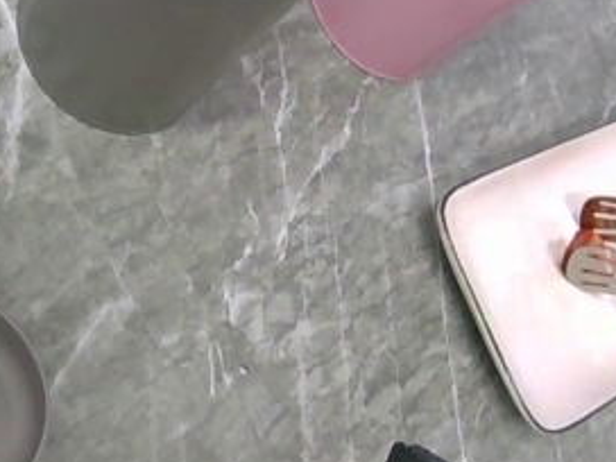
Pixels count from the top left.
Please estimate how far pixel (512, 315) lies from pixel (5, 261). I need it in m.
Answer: 0.300m
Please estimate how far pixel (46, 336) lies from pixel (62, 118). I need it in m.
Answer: 0.113m
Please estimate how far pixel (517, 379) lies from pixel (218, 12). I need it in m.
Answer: 0.275m
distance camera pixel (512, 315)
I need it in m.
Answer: 0.547m
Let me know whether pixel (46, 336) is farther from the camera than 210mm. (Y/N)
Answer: Y
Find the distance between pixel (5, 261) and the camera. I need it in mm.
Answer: 404mm
